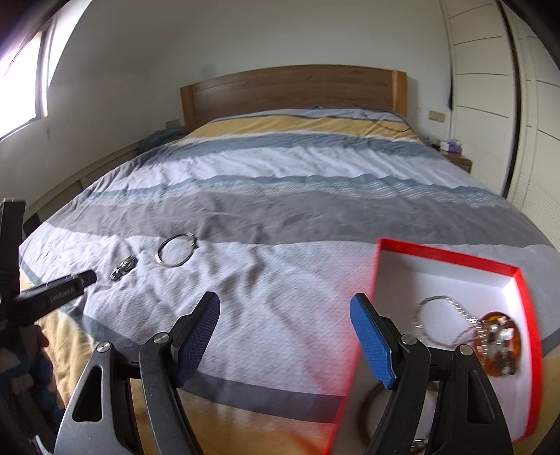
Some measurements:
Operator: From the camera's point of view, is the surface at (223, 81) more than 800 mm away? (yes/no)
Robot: Yes
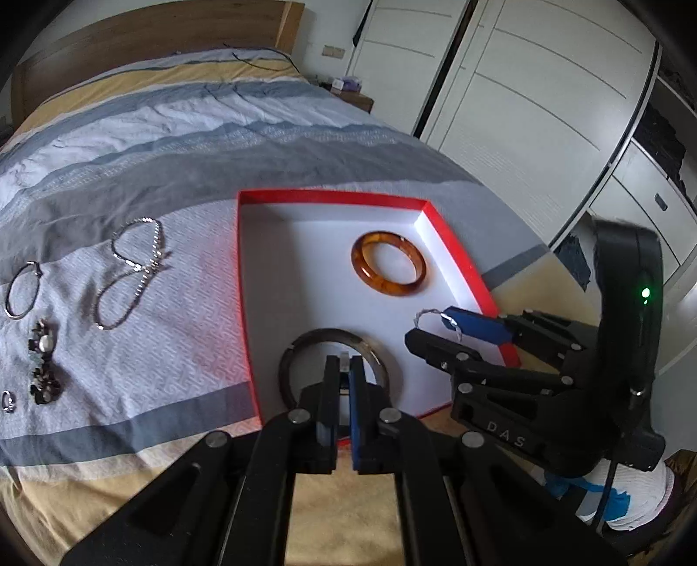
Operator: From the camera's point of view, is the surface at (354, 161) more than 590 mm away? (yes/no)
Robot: No
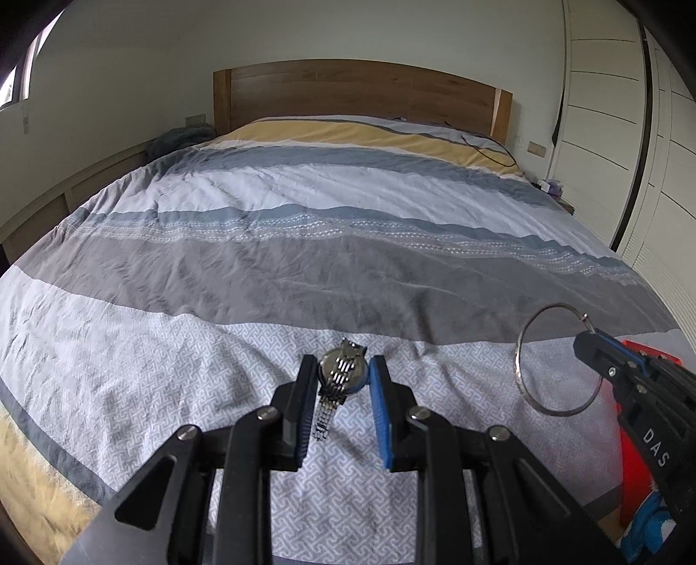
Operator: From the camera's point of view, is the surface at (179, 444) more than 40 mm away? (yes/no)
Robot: Yes
